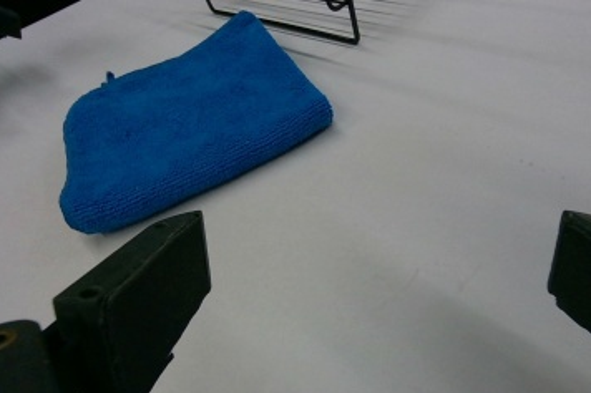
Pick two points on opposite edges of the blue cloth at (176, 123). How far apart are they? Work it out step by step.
Real span ≈ 15.8 cm
Opposite edges: (67, 176), (296, 67)
Apparent span = √((296 − 67)² + (176 − 67)²) = 254 px
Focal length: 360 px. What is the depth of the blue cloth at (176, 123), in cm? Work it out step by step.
Distance from the camera = focal length × real span ÷ apparent span = 360 × 15.8 ÷ 254 = 22.4 cm
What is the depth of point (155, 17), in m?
0.404
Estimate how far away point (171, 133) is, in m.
0.231
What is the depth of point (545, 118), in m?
0.192
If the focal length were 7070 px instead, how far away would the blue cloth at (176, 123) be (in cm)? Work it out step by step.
Distance from the camera = focal length × real span ÷ apparent span = 7070 × 15.8 ÷ 254 = 439.8 cm
